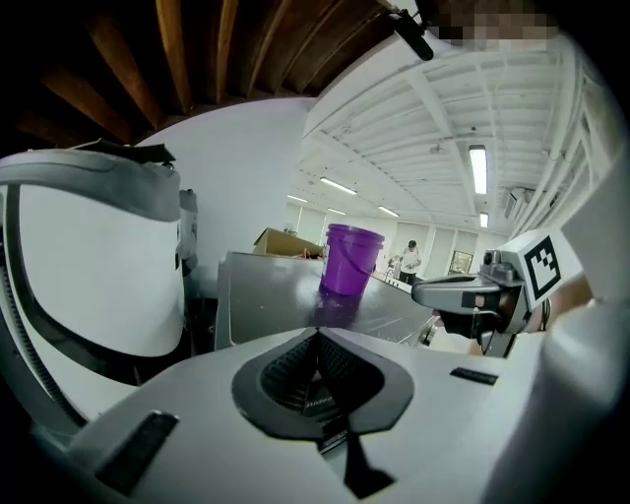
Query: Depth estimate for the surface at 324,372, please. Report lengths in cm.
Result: 8.8 centimeters.
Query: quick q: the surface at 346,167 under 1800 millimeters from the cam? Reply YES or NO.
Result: NO.
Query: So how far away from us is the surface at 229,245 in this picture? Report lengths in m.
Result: 1.377 meters.
